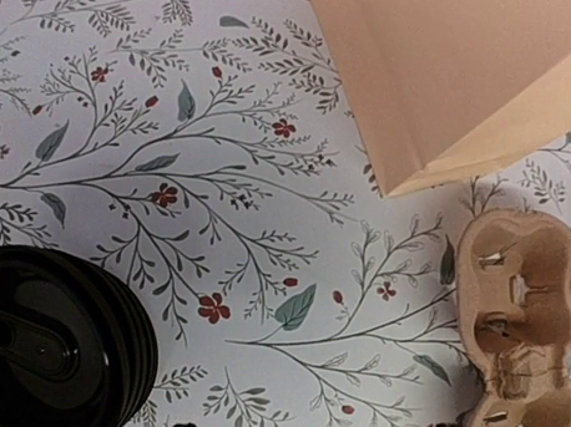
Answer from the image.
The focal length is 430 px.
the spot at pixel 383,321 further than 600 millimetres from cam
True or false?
False.
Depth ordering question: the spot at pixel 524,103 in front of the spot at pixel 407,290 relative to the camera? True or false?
True.
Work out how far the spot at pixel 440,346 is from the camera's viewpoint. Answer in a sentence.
The photo places the spot at pixel 440,346 at a depth of 260 millimetres.
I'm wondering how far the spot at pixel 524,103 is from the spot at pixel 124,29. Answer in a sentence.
The real-world distance between the spot at pixel 124,29 and the spot at pixel 524,103 is approximately 275 millimetres.
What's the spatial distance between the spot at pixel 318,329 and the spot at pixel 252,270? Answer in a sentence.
In the real scene, the spot at pixel 318,329 and the spot at pixel 252,270 are separated by 54 millimetres, point to point.
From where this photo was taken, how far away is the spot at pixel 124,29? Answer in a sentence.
The spot at pixel 124,29 has a depth from the camera of 287 millimetres.
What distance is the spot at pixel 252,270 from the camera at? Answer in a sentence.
The spot at pixel 252,270 sits 255 millimetres from the camera.
